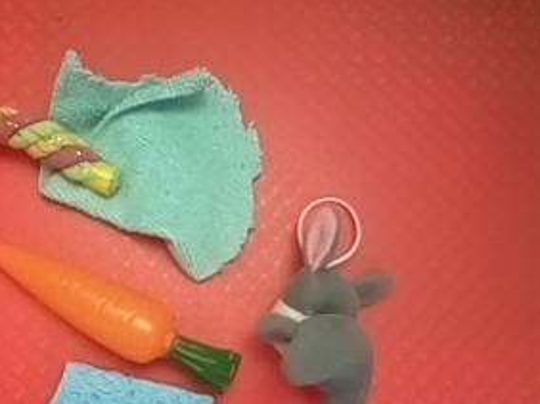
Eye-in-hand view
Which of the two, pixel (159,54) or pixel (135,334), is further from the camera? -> Pixel (159,54) is further away.
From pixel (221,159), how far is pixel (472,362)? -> Roughly 15.0 centimeters in a straight line.
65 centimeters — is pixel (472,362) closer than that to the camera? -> Yes
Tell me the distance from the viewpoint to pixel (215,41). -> Depth: 31.9 centimeters.
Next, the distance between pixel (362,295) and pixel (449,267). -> approx 4.6 centimeters
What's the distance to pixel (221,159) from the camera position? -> Approximately 29.6 centimeters.
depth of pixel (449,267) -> Approximately 30.8 centimeters.
